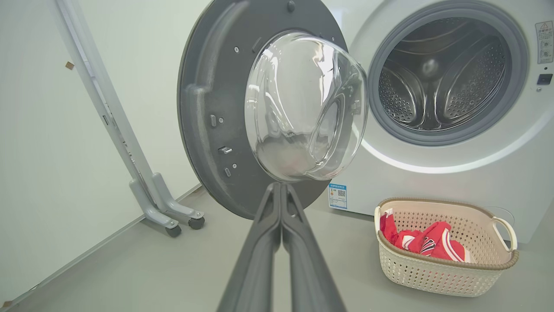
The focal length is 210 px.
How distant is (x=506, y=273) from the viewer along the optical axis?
513 mm

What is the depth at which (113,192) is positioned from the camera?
2.574 feet

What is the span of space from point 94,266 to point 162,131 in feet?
1.724

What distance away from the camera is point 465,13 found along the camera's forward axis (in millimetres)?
440

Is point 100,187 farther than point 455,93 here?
Yes

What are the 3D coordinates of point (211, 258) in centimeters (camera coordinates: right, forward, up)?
(-20.9, 65.6, -29.2)

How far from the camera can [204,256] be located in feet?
2.185

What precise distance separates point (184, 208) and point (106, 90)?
49.5cm

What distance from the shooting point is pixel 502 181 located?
526mm

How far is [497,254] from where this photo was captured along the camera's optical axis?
443mm

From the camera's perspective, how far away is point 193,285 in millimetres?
579

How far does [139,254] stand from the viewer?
678 millimetres

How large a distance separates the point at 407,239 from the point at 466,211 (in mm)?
190

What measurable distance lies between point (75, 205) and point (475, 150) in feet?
4.161

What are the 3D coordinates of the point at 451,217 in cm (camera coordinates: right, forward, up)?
(50.0, 60.5, -15.3)

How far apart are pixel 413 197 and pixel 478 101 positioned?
0.301 metres

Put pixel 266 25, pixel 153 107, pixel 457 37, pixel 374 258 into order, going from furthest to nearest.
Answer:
pixel 153 107 → pixel 374 258 → pixel 457 37 → pixel 266 25

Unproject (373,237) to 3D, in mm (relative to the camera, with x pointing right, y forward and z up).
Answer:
(302, 676, -232)

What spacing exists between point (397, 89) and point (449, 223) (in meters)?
0.420

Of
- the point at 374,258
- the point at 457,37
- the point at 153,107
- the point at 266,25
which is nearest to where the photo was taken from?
the point at 266,25

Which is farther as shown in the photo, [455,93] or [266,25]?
[455,93]

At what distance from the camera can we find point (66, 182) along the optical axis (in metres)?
0.701

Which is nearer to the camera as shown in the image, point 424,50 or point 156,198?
point 424,50
